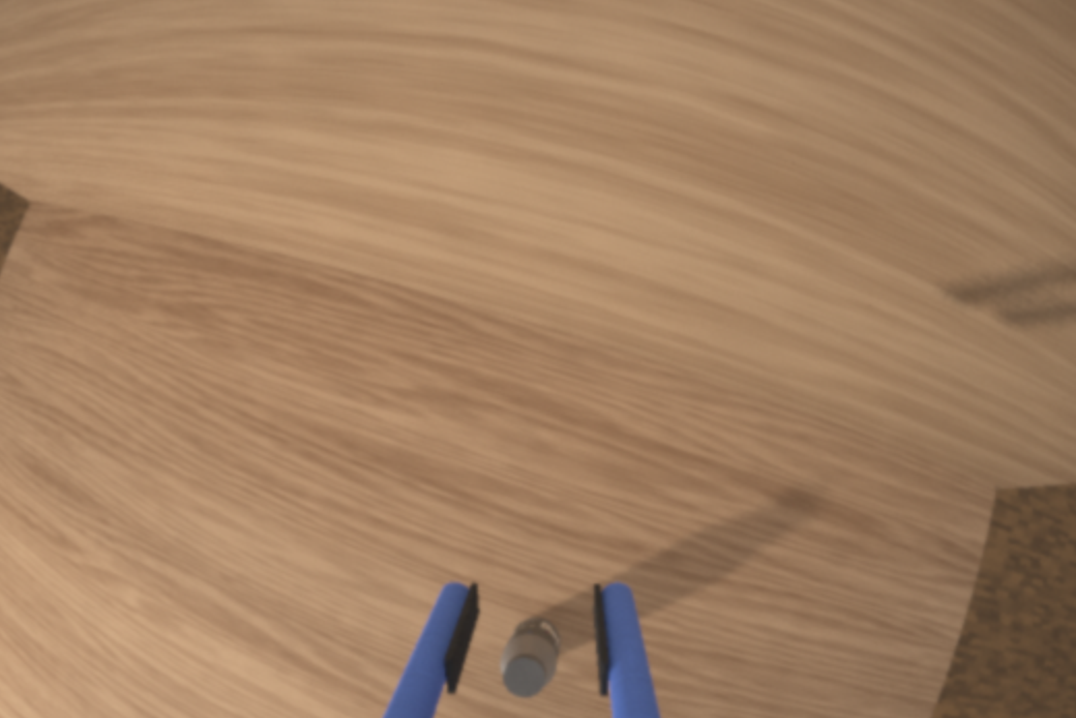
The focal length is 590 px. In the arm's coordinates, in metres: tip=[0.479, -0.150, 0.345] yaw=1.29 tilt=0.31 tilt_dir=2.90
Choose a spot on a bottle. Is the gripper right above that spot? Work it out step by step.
Bottle: pixel (530, 656)
Where the gripper would land: (564, 535)
Offset right in the image ≈ -0.022 m
Offset up in the image ≈ -0.081 m
Image right, in the arm's axes = (cos(yaw), sin(yaw)) = (cos(1.29), sin(1.29)) = (0.277, 0.961)
Image up, in the arm's axes = (-sin(yaw), cos(yaw)) = (-0.961, 0.277)
Move = offset right × image right + offset up × image up = -0.022 × (0.277, 0.961) + (-0.081) × (-0.961, 0.277) = (0.072, -0.044) m
Goal = tip + move = (0.479, -0.150) + (0.072, -0.044) = (0.551, -0.194) m
Distance to move = √(0.072² + (-0.044)²) = 0.084 m
Lined up (within 0.02 m)? 0.084 ≥ 0.02, so no
